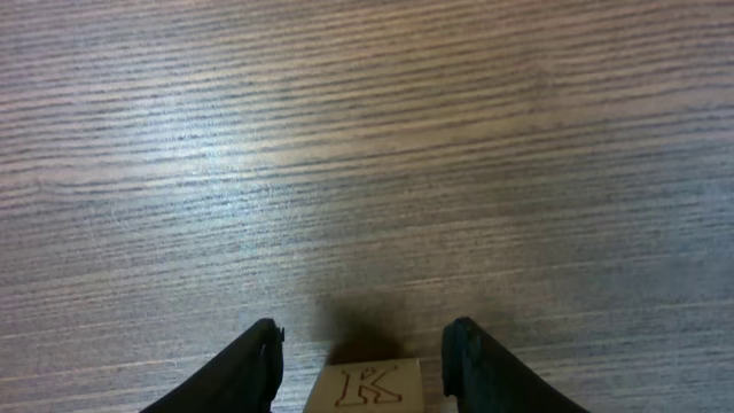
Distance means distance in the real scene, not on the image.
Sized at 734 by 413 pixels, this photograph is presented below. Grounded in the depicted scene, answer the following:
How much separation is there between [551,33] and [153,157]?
0.130 meters

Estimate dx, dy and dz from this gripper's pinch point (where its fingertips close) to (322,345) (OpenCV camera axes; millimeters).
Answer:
(-13, 10, 22)

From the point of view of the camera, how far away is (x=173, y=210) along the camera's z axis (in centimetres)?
12.0

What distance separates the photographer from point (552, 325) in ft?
0.364

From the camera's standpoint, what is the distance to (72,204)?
12.3 centimetres

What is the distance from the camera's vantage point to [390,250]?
0.114m

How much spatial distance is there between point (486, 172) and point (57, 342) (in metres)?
0.152

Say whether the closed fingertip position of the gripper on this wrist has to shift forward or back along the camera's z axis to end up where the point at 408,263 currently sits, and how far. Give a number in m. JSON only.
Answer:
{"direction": "forward", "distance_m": 0.019}

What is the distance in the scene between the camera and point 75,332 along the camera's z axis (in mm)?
124

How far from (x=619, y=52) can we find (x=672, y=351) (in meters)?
0.089

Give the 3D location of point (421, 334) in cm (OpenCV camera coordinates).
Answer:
(1.6, 3.9, 11.4)

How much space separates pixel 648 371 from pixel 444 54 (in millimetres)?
112

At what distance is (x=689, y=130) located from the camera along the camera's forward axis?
10.6 centimetres

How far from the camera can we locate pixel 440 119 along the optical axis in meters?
0.112

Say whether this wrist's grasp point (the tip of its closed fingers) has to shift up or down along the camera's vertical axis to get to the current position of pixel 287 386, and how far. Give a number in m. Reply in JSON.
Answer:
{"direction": "down", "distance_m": 0.023}

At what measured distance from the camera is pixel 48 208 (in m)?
0.124

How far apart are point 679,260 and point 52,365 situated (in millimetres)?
203

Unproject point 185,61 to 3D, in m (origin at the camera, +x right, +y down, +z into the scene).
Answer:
(-0.059, -0.047, 0.119)

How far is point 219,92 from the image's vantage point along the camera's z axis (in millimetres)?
118

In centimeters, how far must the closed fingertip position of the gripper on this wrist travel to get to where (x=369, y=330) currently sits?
2.1

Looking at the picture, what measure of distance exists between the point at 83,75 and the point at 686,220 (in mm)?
194

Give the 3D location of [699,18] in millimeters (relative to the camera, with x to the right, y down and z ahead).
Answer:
(95, -54, 106)
